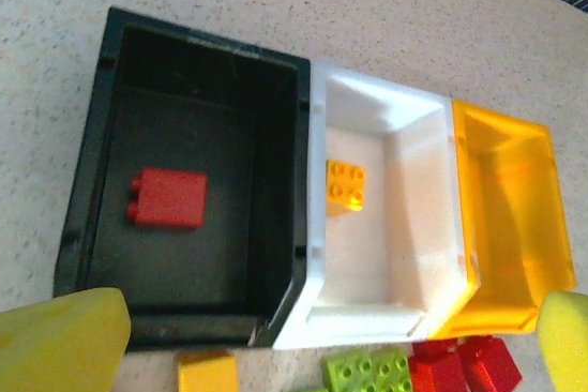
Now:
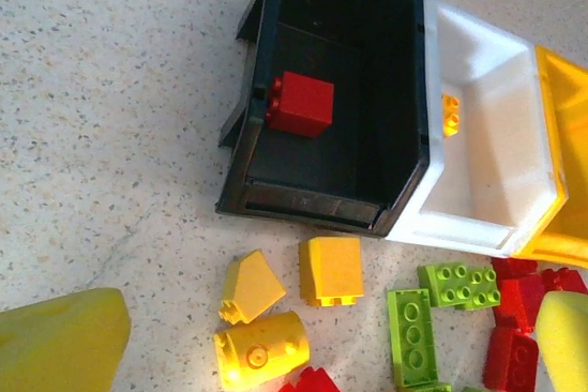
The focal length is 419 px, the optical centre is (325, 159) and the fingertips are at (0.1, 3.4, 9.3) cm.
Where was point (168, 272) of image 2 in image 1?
out of view
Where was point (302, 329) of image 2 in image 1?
out of view
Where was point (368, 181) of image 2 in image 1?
[254, 280]
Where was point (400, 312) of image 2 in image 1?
out of view
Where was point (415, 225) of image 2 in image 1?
[303, 333]
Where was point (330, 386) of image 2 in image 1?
out of view
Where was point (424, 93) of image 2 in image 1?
[304, 193]
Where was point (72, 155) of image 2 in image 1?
out of view
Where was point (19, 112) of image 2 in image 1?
out of view
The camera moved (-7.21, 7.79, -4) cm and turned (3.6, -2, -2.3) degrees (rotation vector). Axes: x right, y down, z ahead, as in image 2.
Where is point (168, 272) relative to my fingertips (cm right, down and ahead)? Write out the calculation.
Same point in image 1: out of view, so can't triangulate
Depth ~ 25.1 cm
Right of the camera ~ -9.5 cm
Down from the camera ~ 6.9 cm
From the fingertips = (right, down, depth) - fingertips = (-9.5, 6.9, 25.1) - (0.1, 3.4, 9.3) = (-9.6, 3.5, 15.8) cm
Between the fingers? no
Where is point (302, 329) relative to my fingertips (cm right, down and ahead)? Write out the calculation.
Same point in image 1: out of view, so can't triangulate
Depth ~ 24.8 cm
Right of the camera = (x - centre x) * depth / focal length = (302 - 325) * 24.8 / 419 = -1.4 cm
Down from the camera = (y - centre y) * depth / focal length = (329 - 159) * 24.8 / 419 = 10.1 cm
From the fingertips = (right, down, depth) - fingertips = (-1.4, 10.1, 24.8) - (0.1, 3.4, 9.3) = (-1.5, 6.7, 15.5) cm
Between the fingers? no
